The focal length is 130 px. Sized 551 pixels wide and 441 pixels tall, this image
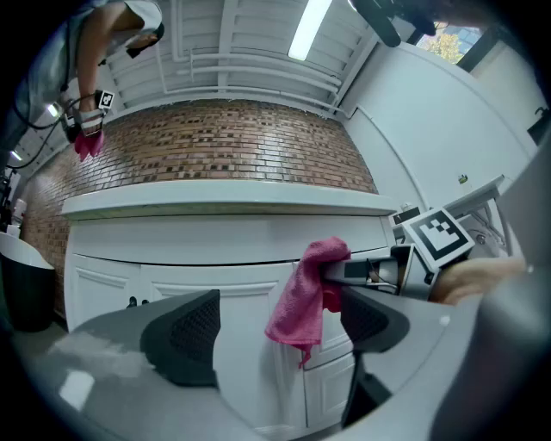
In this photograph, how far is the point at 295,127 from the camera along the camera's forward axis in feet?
3.782

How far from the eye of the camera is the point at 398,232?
49.1 cm

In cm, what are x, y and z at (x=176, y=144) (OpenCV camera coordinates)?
(-81.8, -62.8, 79.9)

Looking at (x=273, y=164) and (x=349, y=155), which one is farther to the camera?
(x=349, y=155)

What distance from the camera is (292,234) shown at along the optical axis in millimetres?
248

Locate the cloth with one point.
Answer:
(303,298)

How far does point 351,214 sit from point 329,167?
939 millimetres

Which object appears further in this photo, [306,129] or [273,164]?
[306,129]

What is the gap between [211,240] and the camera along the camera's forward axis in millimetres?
210

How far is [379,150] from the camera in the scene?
1.074 meters

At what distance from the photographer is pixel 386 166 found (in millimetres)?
1037

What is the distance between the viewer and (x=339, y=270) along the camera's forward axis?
16.2 centimetres

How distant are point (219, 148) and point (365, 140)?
61.44 inches

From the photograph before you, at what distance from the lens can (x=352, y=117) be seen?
4.234 ft

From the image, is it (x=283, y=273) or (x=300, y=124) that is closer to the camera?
(x=283, y=273)

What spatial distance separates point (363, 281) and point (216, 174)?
921mm

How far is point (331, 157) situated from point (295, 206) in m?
1.172

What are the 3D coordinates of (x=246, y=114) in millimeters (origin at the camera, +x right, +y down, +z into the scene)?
(-312, -1090, 1073)
